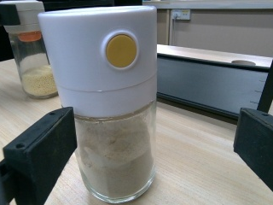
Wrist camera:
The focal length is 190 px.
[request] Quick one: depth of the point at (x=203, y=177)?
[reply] Approximately 15.3 cm.
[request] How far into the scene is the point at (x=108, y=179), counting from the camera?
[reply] 12.1 cm, roughly.
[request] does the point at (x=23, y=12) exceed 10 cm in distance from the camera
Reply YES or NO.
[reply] YES
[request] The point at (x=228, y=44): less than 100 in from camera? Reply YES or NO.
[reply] YES
